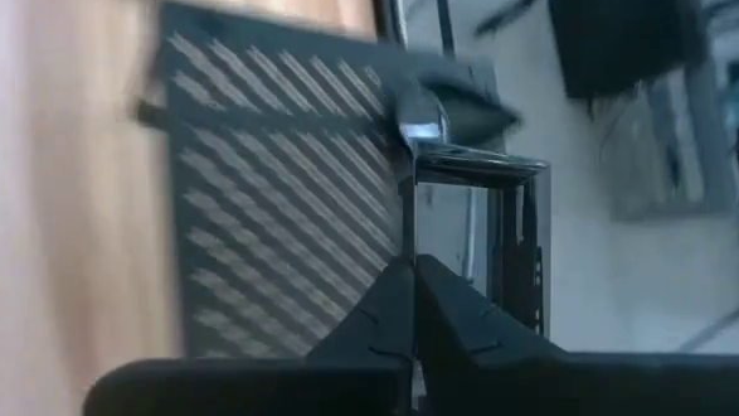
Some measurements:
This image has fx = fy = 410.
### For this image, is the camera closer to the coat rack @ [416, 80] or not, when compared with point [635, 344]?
Not in frame

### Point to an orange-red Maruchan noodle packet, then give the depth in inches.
Not in this picture

